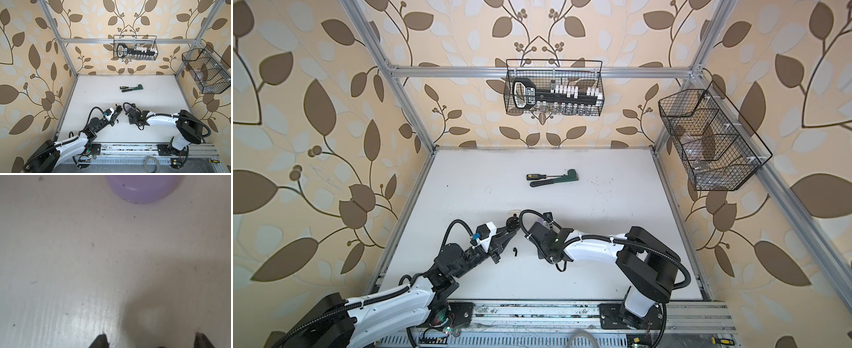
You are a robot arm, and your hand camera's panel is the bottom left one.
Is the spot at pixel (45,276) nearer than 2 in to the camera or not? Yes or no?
no
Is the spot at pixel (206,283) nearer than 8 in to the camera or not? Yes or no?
yes
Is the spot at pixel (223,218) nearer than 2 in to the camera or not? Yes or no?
no
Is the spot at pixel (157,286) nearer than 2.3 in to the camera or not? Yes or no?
no
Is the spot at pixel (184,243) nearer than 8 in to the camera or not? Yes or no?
yes
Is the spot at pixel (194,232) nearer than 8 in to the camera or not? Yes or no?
yes
